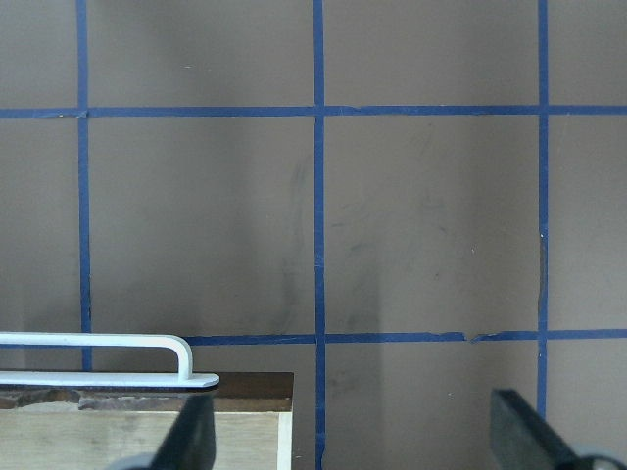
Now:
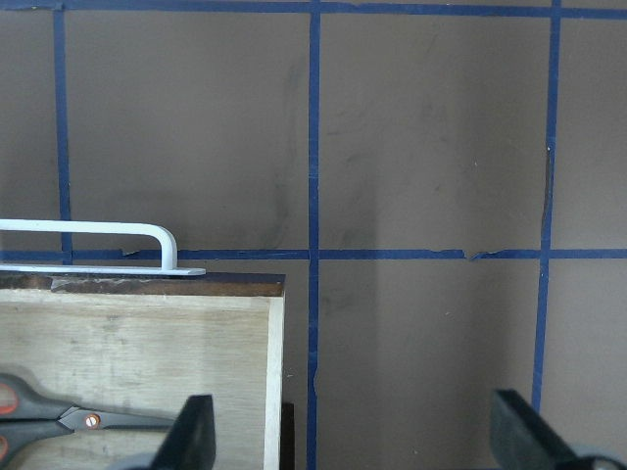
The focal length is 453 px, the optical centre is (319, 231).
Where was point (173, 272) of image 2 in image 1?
[190, 383]
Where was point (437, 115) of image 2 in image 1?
[434, 206]
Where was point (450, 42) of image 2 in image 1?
[444, 139]
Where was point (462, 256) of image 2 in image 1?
[463, 338]
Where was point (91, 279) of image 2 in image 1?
[114, 396]
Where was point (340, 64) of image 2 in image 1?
[343, 161]
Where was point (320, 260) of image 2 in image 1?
[327, 344]
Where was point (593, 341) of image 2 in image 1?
[593, 419]
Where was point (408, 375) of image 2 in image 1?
[413, 455]
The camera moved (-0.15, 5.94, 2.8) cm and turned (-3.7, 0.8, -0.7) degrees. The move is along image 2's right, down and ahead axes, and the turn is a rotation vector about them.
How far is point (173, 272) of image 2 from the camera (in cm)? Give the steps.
Same point in image 1: (190, 383)
Lens distortion: small
Corrected for the turn = (190, 383) rotated by (3.7, -0.8, 0.7) degrees = (184, 350)
Parallax in y = 350 - 272 = 78 px
Pixels from centre = 350 - 231 = 119 px
Depth = (focal length * move down - pixels from centre * move ahead) / parallax = (453 * 5.94 - 119 * 2.8) / 78 = (2690.82 - 333.2) / 78 = 2357.62 / 78 = 30.2 cm
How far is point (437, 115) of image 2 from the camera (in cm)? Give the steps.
Same point in image 1: (434, 206)
Lens distortion: small
Corrected for the turn = (434, 206) rotated by (3.7, -0.8, 0.7) degrees = (428, 178)
Parallax in y = 178 - 115 = 63 px
Pixels from centre = 178 - 231 = -53 px
Depth = (focal length * move down - pixels from centre * move ahead) / parallax = (453 * 5.94 - (-53) * 2.8) / 63 = (2690.82 - (-148.4)) / 63 = 2839.22 / 63 = 45.1 cm
